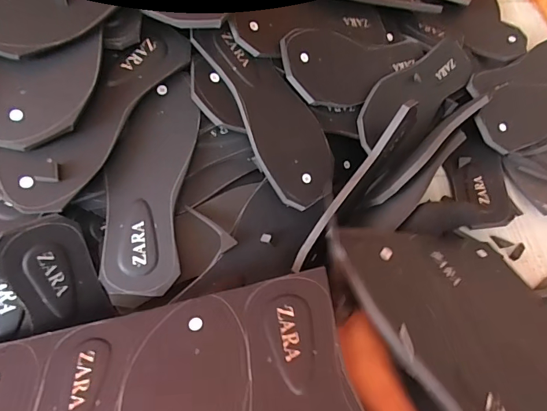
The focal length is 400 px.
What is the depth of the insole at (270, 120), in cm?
47.7
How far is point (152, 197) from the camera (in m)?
0.43
